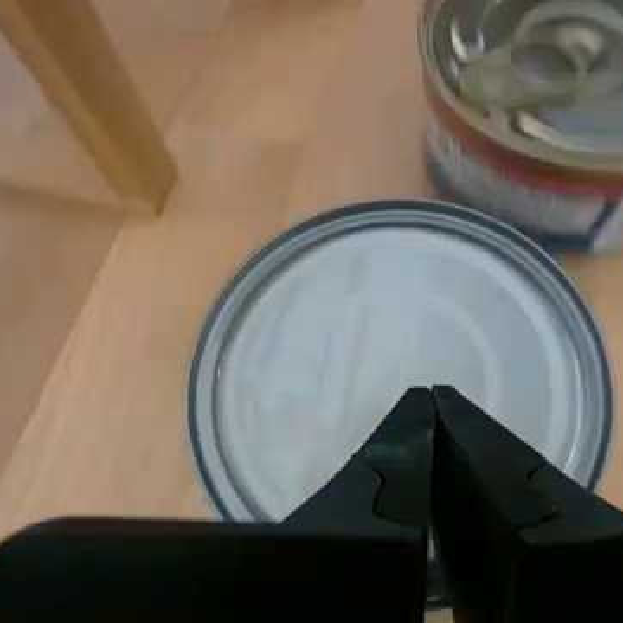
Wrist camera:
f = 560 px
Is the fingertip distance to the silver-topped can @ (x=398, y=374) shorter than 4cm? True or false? True
